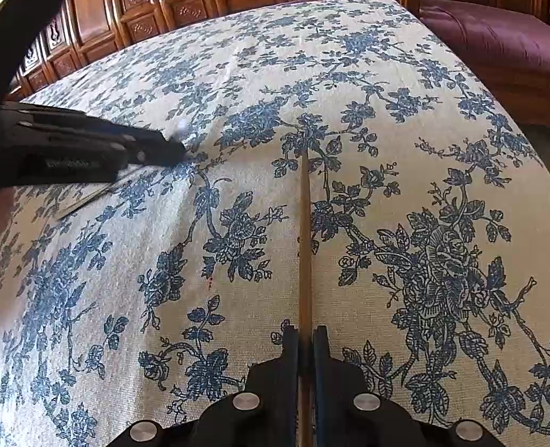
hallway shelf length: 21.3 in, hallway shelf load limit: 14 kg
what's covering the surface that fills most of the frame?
It's a cream cloth with a blue floral print.
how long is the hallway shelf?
The hallway shelf is 21.3 in long.
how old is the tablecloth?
can't tell from a photo
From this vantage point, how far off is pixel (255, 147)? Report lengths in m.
~0.221 metres.
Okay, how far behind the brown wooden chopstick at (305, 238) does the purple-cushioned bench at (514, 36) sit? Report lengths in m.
~0.381 metres.
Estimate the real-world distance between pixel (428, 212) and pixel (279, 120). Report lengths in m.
~0.132 metres.
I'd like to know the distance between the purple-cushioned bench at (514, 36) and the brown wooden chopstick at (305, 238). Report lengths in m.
~0.817 metres.
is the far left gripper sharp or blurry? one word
Blurry
